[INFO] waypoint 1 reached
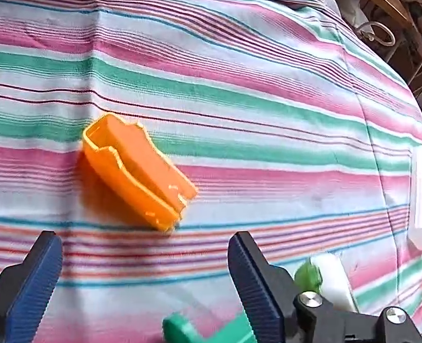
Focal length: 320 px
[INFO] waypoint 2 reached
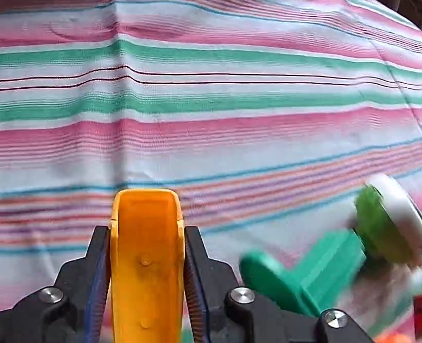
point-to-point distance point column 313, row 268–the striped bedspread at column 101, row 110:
14.3 cm.
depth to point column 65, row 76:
17.4 cm.
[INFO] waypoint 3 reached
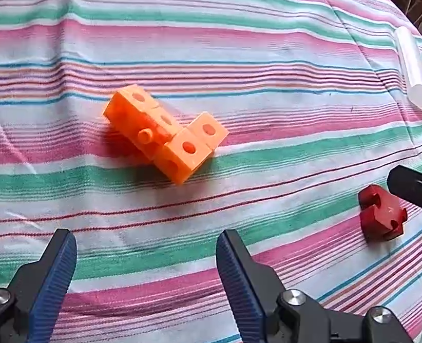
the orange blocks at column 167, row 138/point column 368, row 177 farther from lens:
Point column 368, row 177.
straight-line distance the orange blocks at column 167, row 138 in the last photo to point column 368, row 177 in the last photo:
17.5 cm.
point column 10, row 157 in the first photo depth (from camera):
13.8 cm.
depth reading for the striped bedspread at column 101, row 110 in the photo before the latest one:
17.2 cm.
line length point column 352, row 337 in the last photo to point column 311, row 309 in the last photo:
1.6 cm.
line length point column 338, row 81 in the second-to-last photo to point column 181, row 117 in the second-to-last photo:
17.4 cm.
